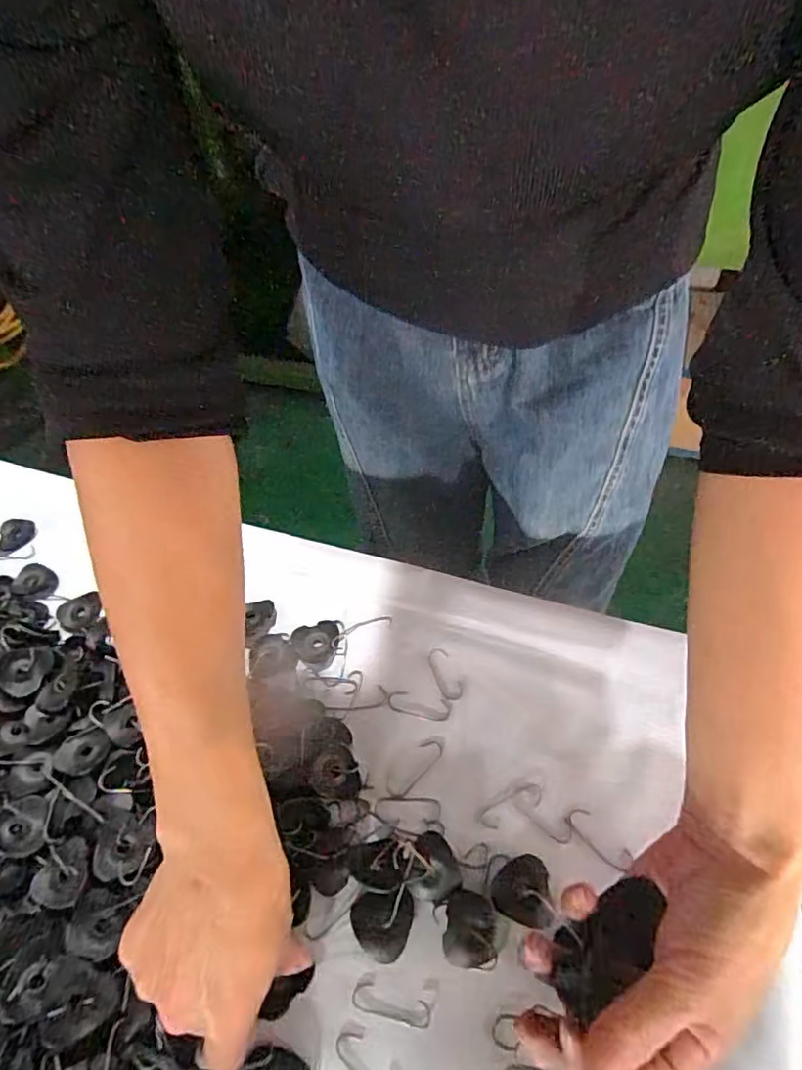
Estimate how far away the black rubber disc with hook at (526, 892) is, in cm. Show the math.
Endpoints: (529, 853), (529, 929)
Actual size ≈ 4.4 cm
Apparent size = 929 - 853 = 76 px
Focal length ≈ 580 px
Distance = focal length * actual size / apparent size = 580 * 4.4 / 76 = 33.6 cm
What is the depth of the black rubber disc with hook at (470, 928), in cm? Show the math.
Endpoints: (469, 889), (469, 969)
Actual size ≈ 4.5 cm
Apparent size = 969 - 889 = 80 px
Distance = focal length * actual size / apparent size = 580 * 4.5 / 80 = 32.6 cm
